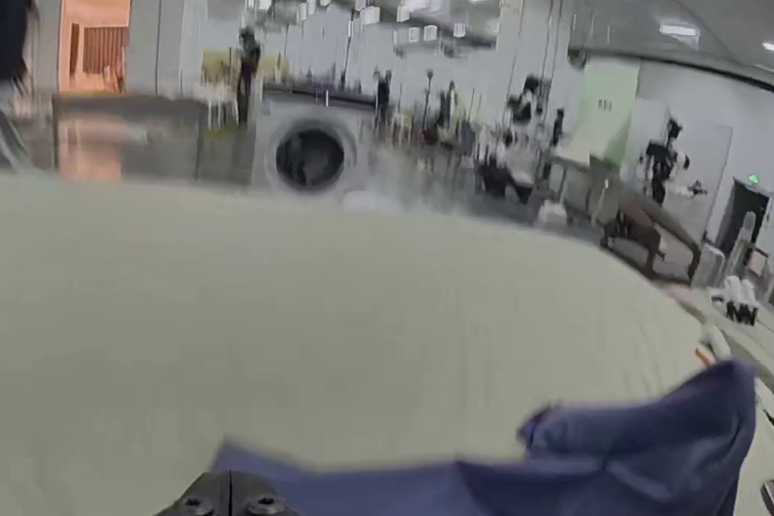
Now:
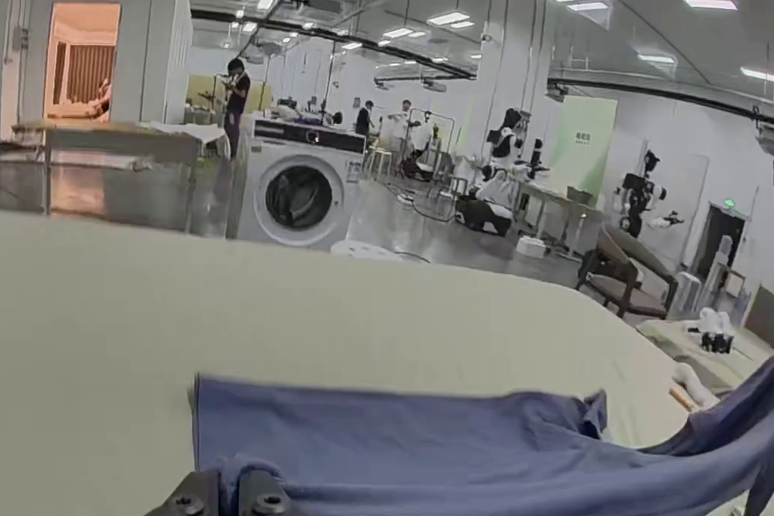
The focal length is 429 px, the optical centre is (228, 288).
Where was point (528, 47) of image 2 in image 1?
[547, 15]
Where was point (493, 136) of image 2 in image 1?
[513, 103]
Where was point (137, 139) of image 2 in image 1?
[147, 108]
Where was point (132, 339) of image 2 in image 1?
[112, 281]
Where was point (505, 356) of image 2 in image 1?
[521, 307]
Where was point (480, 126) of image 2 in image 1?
[500, 94]
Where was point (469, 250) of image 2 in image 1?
[491, 216]
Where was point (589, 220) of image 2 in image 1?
[611, 189]
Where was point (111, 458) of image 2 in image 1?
[68, 394]
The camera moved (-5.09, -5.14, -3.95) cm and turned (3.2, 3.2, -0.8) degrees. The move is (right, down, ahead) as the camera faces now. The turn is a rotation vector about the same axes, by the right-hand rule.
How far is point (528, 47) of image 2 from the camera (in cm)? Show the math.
Same point in image 1: (547, 15)
Lens distortion: too large to triangulate
Depth by eye: about 539.5 cm
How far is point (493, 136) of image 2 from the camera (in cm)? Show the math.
Same point in image 1: (513, 103)
Lens distortion: too large to triangulate
Depth by eye: about 444.6 cm
